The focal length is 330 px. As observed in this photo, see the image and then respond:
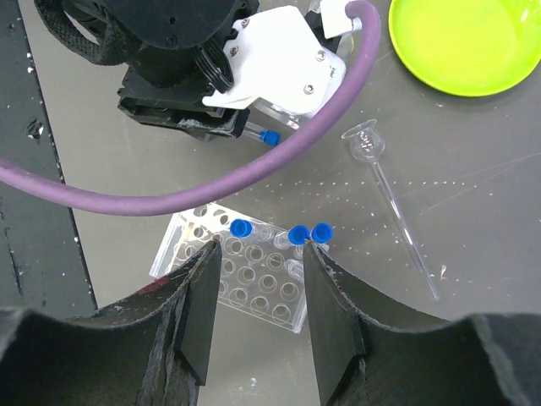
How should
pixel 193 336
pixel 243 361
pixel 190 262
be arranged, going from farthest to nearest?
pixel 243 361 > pixel 190 262 > pixel 193 336

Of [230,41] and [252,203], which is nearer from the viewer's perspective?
[230,41]

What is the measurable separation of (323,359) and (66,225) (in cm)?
30.0

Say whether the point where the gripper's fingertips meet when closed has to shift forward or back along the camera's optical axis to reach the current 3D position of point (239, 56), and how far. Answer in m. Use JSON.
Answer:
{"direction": "forward", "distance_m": 0.032}

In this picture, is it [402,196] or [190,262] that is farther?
[402,196]

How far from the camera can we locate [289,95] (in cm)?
17.0

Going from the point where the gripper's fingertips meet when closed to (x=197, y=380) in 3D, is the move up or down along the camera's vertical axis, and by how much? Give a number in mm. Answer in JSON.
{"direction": "down", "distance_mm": 32}

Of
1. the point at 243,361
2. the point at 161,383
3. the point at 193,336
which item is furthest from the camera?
the point at 243,361

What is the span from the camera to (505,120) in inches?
12.62

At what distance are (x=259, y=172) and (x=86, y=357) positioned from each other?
8.6cm

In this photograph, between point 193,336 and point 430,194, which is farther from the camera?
point 430,194

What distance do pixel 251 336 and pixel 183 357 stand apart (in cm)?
23.0

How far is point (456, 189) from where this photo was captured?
12.27 inches

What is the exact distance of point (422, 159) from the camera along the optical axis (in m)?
0.317

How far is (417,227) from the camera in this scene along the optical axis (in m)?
0.307

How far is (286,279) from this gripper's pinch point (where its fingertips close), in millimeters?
160

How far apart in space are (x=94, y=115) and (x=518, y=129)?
0.420 meters

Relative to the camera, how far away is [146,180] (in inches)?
12.58

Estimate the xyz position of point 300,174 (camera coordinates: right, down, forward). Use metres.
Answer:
(0.029, -0.030, 0.317)

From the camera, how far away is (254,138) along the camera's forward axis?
322 millimetres

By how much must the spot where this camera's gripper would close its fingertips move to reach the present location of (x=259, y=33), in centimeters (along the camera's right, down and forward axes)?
(-0.2, -11.2, 2.7)

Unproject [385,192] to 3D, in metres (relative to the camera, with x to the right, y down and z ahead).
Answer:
(0.108, -0.013, 0.313)

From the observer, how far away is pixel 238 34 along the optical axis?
18.1cm

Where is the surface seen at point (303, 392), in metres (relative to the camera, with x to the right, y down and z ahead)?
(0.029, 0.163, 0.288)

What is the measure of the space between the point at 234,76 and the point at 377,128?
0.187m

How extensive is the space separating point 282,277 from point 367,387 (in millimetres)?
240

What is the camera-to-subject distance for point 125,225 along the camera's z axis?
0.313m
